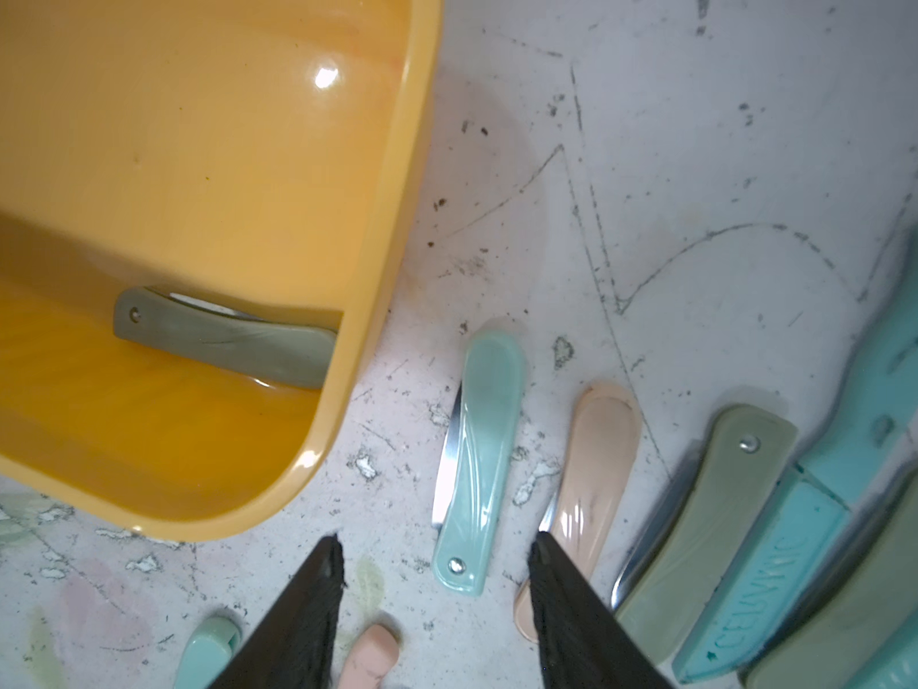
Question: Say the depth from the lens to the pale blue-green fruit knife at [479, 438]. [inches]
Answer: 5.6 in.

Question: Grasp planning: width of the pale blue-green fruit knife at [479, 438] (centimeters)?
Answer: 2.5 cm.

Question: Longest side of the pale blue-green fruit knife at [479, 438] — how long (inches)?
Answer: 3.8 in.

